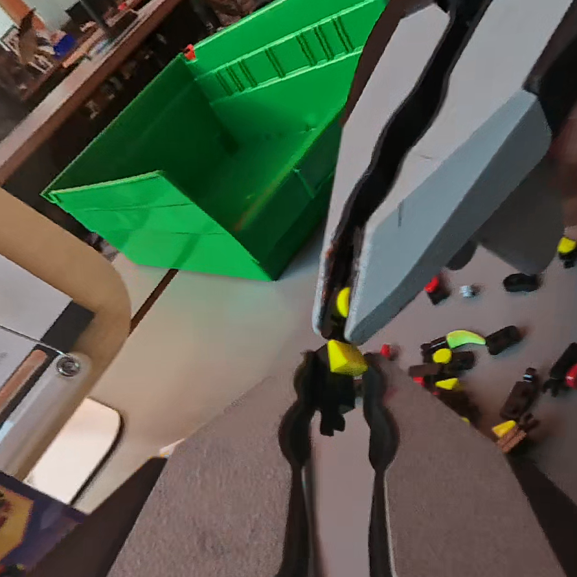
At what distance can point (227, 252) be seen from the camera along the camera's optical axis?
385mm

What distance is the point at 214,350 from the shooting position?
369 millimetres

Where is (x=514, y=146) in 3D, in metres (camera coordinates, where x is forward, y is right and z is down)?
(0.119, 0.050, -0.029)

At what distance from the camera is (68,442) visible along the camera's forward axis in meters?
0.393

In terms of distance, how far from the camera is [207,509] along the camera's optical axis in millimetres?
80

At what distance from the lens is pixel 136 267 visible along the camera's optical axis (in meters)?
0.584

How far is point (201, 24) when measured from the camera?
2085 millimetres

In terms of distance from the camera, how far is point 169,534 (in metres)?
0.075

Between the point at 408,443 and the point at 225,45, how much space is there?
1.753 ft

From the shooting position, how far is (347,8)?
1.423ft

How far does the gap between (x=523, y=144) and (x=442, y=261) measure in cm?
2.9

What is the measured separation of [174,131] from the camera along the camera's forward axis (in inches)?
24.38

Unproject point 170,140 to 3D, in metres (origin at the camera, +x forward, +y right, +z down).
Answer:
(0.616, -0.120, -0.145)

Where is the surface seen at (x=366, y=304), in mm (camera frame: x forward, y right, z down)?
(125, 19, 5)
